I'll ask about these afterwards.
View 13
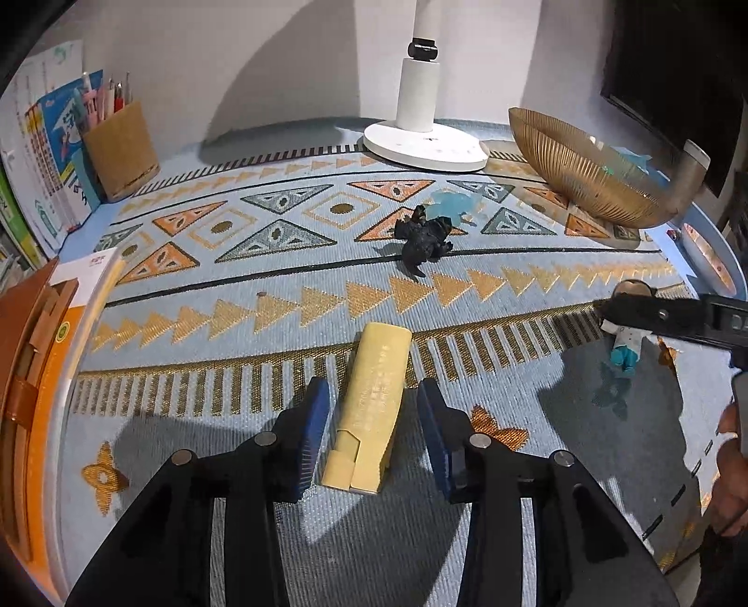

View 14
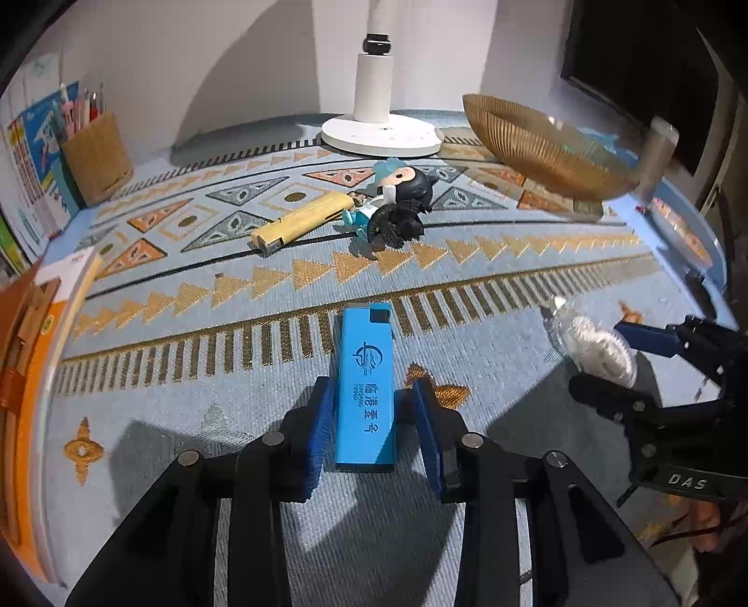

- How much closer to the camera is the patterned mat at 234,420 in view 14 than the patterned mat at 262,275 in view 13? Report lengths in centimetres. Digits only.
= 5.6
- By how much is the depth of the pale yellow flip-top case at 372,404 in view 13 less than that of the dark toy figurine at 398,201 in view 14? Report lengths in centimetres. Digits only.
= 7.1
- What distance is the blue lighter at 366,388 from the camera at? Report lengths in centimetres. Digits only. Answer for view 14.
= 11.7
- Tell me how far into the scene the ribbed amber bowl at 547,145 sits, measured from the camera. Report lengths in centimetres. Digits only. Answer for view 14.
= 20.3
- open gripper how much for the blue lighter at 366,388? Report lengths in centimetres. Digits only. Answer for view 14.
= 2.4
